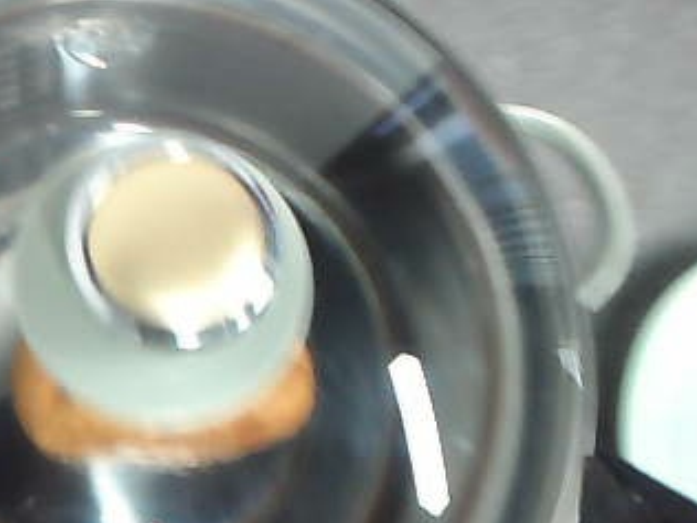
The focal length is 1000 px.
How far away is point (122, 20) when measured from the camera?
0.310 meters

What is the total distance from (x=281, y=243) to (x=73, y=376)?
0.056 meters

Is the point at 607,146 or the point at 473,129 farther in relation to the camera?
the point at 607,146

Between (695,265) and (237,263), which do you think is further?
(695,265)

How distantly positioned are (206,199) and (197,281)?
0.061ft

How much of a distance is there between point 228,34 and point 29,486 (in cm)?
16.8

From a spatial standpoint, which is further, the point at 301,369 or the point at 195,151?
the point at 301,369

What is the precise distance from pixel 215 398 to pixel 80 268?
0.150 feet

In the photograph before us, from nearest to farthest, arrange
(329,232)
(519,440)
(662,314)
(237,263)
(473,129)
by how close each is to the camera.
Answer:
(237,263)
(519,440)
(473,129)
(329,232)
(662,314)

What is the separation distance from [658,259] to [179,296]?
319 millimetres

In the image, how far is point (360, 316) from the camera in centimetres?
37.4

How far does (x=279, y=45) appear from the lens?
31.8 centimetres

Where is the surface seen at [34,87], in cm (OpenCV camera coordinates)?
(-10.2, -5.7, 31.8)

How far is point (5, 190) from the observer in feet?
1.123

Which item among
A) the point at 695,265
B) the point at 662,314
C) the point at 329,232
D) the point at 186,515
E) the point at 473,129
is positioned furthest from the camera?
the point at 695,265

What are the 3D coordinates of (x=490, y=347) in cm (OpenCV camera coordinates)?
(4.2, 2.5, 30.2)

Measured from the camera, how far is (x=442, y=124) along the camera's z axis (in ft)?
1.022

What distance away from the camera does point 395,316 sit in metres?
0.365

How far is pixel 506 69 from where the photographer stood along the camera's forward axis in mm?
482

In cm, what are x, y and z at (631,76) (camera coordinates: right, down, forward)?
(13.6, -9.0, 50.0)

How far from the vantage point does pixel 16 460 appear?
34.0cm

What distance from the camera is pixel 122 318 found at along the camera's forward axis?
0.674ft

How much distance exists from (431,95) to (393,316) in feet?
0.298
